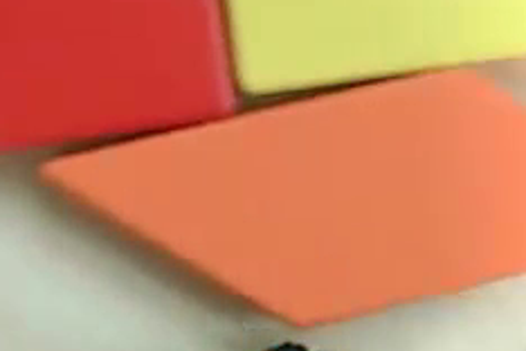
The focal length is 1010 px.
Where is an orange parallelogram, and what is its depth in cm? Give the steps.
Location: (374, 199)
Opposite edges: (342, 91), (393, 304)
Apparent size = sqrt((393 - 342)**2 + (304 - 91)**2) = 219 px
Actual size ~ 2.5 cm
Distance = focal length * actual size / apparent size = 1010 * 2.5 / 219 = 11.5 cm
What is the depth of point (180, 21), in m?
0.109
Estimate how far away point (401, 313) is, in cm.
12.4
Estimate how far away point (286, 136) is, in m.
0.112
